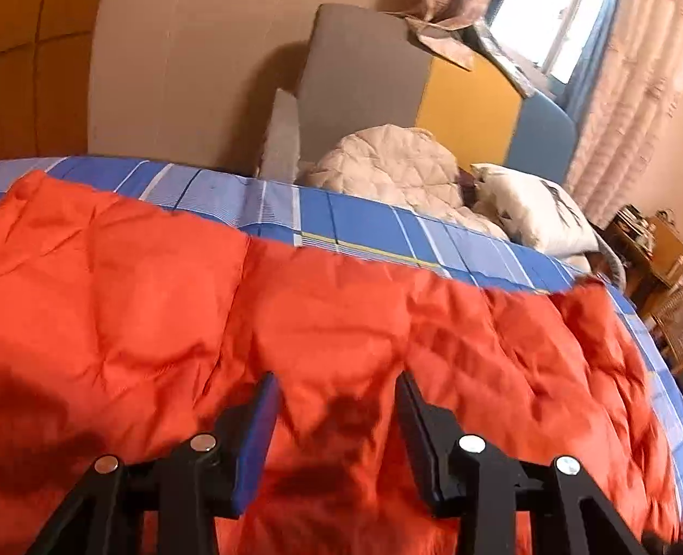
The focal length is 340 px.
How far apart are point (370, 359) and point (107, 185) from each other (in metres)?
0.342

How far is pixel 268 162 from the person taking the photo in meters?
0.545

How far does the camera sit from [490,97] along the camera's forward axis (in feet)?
3.115

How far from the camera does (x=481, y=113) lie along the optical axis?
0.973 m

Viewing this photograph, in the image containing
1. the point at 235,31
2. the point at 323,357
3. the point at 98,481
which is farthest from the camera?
the point at 235,31

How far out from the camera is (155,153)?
1.214m

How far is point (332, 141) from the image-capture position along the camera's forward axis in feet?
3.102

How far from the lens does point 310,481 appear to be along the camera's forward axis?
0.104 metres

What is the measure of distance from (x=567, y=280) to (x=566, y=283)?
0.045 feet

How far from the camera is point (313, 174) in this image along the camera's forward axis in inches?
28.17

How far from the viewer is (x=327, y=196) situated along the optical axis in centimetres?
41.3

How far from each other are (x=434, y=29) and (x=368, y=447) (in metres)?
1.154

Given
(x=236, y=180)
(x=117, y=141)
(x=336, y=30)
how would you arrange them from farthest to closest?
(x=117, y=141), (x=336, y=30), (x=236, y=180)

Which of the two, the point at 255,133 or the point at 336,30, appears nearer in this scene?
the point at 336,30

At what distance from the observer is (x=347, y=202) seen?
420 millimetres

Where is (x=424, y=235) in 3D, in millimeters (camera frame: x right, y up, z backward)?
(107, 54, -420)

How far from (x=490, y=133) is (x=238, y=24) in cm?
98.9

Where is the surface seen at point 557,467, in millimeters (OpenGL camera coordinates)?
(54, -46, -61)

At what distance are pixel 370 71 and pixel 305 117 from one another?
0.240m

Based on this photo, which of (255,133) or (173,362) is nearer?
(173,362)

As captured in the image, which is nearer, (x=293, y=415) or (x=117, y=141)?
(x=293, y=415)

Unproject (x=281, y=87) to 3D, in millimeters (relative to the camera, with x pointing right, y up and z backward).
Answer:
(-222, 732, -1129)

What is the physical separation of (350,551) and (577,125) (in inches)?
64.78
